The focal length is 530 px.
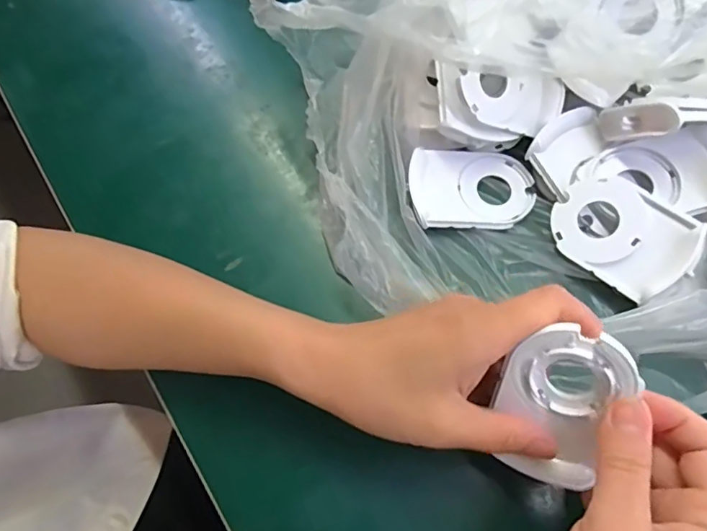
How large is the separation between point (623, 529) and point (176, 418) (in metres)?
0.233

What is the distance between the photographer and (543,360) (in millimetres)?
242

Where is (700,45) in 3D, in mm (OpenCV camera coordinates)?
(201, -127, 310)

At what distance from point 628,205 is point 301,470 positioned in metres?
0.253

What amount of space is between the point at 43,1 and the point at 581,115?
1.472ft

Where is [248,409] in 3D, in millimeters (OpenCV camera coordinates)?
(-64, 87, 317)

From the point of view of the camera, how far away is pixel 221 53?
1.385 feet

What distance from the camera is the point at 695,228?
0.311m

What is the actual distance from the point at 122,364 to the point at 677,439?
10.98 inches

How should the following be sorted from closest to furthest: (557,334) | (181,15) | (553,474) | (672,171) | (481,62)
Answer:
(557,334) → (553,474) → (481,62) → (672,171) → (181,15)

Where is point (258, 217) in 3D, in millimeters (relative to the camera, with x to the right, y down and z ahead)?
(-66, -33, 363)

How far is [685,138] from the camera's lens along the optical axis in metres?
0.342

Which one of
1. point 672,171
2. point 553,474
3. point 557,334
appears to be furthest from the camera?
point 672,171

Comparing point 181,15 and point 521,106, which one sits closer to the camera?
point 521,106

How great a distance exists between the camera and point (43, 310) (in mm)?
279

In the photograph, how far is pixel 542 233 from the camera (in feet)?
1.152

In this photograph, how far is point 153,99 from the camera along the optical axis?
39.9 centimetres

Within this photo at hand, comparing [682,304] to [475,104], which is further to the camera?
[475,104]

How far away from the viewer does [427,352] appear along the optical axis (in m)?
0.238

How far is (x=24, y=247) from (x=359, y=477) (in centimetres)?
23.1

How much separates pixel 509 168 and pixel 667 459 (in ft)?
0.665

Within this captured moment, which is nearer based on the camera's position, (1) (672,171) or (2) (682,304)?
(2) (682,304)

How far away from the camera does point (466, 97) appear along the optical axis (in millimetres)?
329
